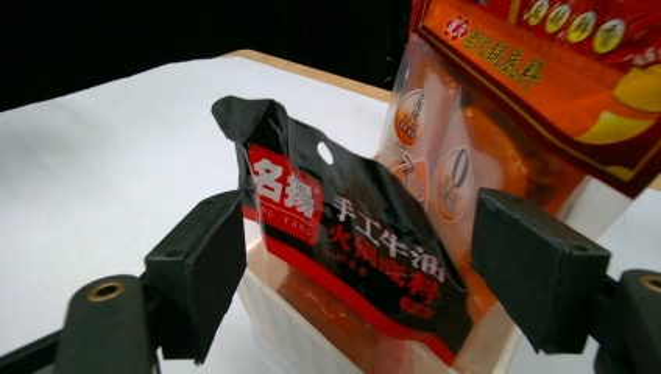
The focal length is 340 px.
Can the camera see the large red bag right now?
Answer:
yes
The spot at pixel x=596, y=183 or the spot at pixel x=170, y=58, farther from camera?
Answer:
spot at pixel x=170, y=58
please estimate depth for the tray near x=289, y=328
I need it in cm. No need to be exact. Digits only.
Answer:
15
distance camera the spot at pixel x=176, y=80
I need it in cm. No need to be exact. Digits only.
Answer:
56
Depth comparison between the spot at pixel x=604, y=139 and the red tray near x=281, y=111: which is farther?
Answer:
not in this picture
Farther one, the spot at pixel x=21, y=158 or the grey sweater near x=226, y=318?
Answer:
no grey sweater in this image
